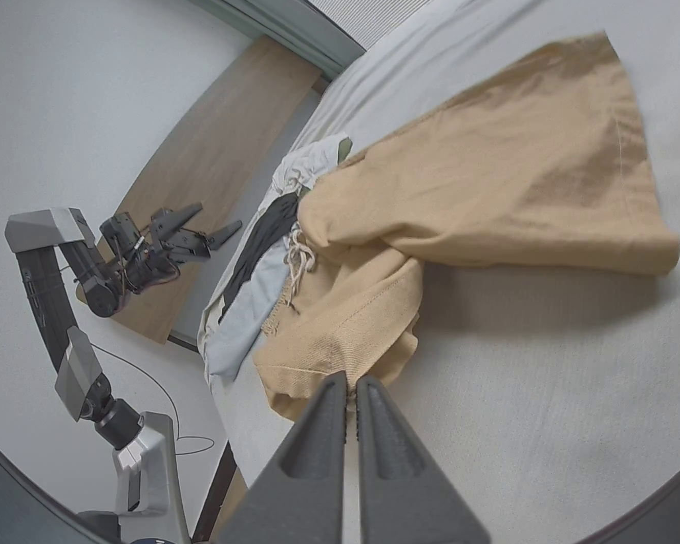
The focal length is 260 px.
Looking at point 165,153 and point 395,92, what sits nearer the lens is point 395,92.
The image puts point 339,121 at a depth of sixty-seven centimetres.
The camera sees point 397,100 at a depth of forty-three centimetres.
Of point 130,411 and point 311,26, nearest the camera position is point 130,411.
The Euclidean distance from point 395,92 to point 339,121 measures twenty-five centimetres.
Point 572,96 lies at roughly thirteen centimetres from the camera.
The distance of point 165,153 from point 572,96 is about one hundred twenty-one centimetres.
